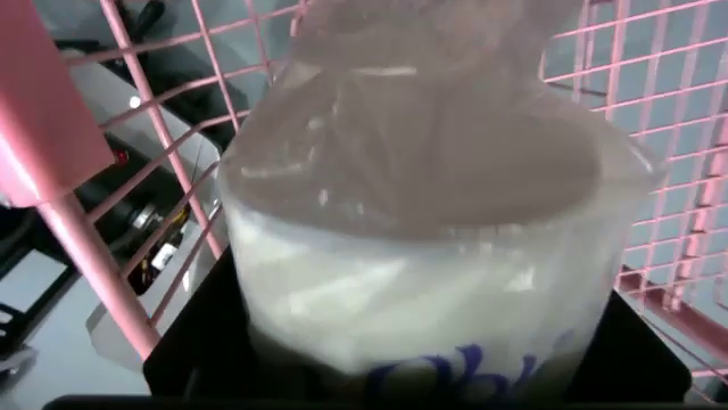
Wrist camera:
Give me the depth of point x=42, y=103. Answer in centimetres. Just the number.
10.2
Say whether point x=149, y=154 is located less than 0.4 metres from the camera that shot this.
no
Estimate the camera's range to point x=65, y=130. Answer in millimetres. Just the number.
108
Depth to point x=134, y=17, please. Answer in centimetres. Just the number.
70.8
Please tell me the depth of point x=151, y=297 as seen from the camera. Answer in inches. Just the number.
27.3
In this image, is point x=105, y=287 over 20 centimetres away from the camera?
no
